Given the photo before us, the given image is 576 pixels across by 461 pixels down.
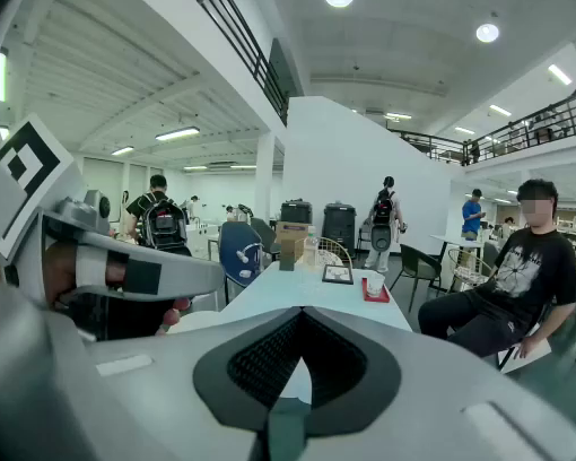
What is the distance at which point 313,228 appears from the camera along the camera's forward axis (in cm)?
89.9

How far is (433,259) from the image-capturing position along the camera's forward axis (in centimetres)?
132.8

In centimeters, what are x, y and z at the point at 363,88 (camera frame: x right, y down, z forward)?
(237.5, -470.5, 428.6)

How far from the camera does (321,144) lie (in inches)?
130.68

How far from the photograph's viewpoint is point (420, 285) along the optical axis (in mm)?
1966

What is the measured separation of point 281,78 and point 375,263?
5.60 m

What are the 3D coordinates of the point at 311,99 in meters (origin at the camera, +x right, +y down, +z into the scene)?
(0.464, -2.944, 3.246)

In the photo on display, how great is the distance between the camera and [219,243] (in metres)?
1.35

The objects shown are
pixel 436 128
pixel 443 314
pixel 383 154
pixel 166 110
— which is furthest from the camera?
pixel 436 128

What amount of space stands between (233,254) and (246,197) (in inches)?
157.27

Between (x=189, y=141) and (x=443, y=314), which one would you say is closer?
(x=443, y=314)

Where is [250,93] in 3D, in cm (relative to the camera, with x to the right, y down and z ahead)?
(-59.3, -197.9, 206.5)

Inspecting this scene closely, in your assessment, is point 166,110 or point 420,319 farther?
point 166,110

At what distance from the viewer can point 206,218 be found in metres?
5.44

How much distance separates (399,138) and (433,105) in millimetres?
3084

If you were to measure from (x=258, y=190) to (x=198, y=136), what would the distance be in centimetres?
236.7

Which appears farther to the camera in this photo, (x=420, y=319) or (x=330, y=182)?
(x=330, y=182)

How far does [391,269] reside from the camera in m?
2.58

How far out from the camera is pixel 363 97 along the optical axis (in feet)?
15.23

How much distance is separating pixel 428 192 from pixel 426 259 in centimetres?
250.5

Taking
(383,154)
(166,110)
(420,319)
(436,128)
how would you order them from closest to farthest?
1. (420,319)
2. (166,110)
3. (383,154)
4. (436,128)

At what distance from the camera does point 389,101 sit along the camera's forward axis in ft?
14.34

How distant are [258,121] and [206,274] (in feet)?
10.31
